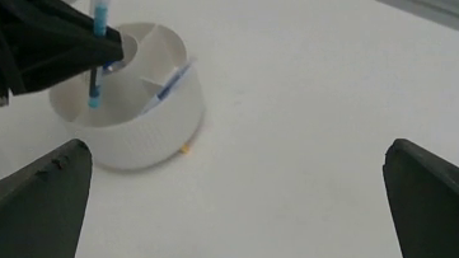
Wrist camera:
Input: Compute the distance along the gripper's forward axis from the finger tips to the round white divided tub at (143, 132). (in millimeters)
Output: 195 millimeters
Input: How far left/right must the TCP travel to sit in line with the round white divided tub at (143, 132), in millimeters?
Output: left by 92 millimeters
